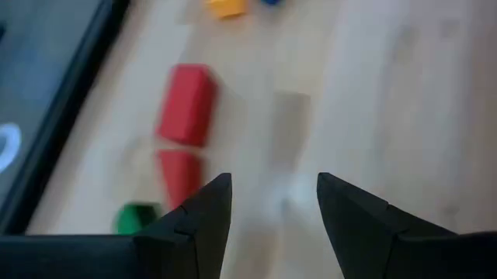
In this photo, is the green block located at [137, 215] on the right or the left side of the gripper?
Left

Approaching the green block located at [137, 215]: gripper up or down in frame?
Down

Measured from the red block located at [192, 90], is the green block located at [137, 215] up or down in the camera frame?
Down

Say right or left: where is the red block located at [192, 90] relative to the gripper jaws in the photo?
Left

